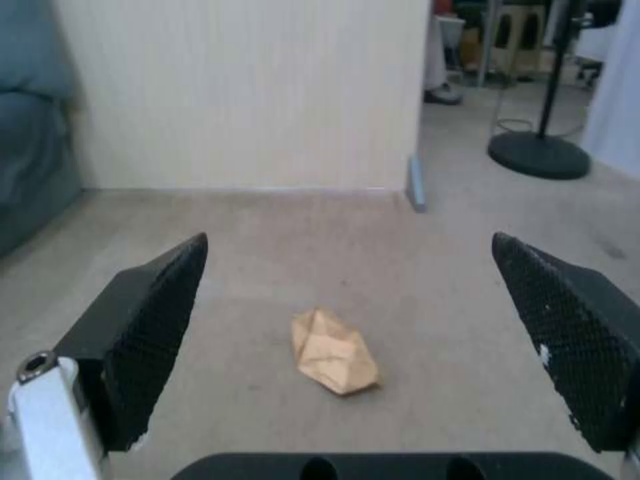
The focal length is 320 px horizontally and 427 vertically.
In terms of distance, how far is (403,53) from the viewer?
1.053 m

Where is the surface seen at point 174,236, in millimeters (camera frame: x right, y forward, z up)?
(-455, 1008, 7)

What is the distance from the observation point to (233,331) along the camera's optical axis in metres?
0.711

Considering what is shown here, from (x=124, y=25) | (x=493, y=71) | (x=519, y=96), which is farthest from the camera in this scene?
(x=493, y=71)

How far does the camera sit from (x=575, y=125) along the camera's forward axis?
1906 mm

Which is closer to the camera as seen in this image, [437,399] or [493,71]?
[437,399]

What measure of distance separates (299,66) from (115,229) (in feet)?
2.347

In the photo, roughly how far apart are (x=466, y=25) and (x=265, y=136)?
2.878 m

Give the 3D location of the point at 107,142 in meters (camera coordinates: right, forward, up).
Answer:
(-0.780, 1.179, 0.264)

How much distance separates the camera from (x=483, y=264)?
0.893 meters

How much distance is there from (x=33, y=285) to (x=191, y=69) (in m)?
0.650

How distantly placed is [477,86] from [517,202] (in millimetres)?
1840

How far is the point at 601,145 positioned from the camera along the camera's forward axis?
1470 mm

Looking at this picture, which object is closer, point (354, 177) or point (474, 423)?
point (474, 423)

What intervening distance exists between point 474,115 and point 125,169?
1923mm

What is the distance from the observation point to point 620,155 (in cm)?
140.4

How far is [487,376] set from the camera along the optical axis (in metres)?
0.621

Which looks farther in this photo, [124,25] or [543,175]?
[543,175]

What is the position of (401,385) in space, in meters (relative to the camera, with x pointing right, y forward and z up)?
(0.149, 0.606, -0.204)

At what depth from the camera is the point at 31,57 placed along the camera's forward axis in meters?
0.964

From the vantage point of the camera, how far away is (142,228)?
41.49 inches

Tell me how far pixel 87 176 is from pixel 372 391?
123.2cm

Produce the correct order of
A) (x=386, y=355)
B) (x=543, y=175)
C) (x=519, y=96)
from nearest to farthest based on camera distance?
(x=386, y=355)
(x=543, y=175)
(x=519, y=96)
